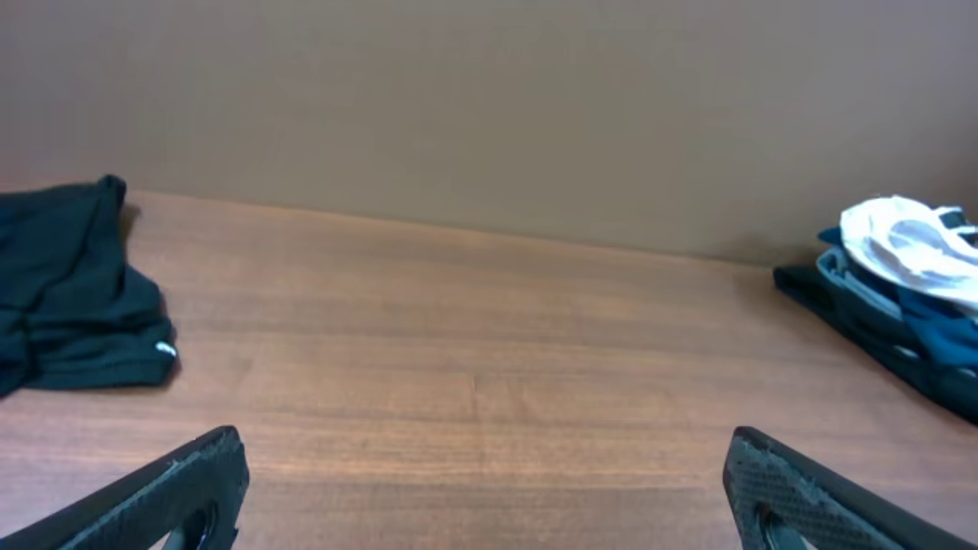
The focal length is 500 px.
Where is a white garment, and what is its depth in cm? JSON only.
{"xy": [897, 239], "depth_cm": 52.5}
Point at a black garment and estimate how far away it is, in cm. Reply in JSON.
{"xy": [86, 326], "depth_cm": 33.0}
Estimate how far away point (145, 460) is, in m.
0.27
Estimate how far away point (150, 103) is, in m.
0.52
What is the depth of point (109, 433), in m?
0.28
